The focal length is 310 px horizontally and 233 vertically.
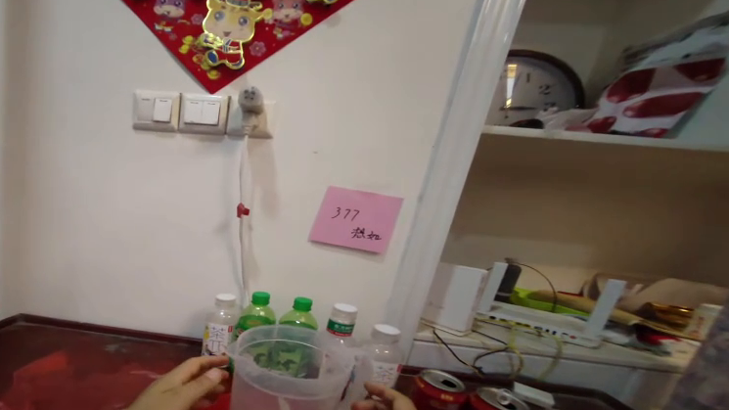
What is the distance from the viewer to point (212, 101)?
52.7cm

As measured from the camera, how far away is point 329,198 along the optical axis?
23.42 inches

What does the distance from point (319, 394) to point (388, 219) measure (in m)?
0.424

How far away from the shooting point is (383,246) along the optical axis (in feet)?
2.041

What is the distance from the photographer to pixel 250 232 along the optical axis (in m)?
0.550

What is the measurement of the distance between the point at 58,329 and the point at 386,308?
2.254 ft

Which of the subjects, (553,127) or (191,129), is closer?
(191,129)

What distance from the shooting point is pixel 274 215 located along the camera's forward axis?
566 mm

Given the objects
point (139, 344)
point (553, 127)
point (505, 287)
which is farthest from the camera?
point (505, 287)

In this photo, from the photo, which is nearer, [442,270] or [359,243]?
[359,243]

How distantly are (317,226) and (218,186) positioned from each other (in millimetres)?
213

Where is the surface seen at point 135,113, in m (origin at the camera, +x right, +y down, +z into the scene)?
(-0.399, -0.227, 0.495)

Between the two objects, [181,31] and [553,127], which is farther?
[553,127]

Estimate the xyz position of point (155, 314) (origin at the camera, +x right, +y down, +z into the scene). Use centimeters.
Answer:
(-41.4, 29.4, 50.6)

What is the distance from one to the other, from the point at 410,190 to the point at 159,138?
0.477 metres

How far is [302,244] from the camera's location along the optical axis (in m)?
0.579

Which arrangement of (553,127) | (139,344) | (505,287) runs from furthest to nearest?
(505,287) → (553,127) → (139,344)

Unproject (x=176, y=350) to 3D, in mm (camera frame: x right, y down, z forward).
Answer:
(-354, 379, 484)

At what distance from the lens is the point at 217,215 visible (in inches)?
21.28

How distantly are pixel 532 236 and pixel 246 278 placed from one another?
1314 mm

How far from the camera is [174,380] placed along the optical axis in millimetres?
221

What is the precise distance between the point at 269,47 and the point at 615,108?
0.775 meters

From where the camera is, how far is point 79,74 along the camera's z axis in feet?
1.564
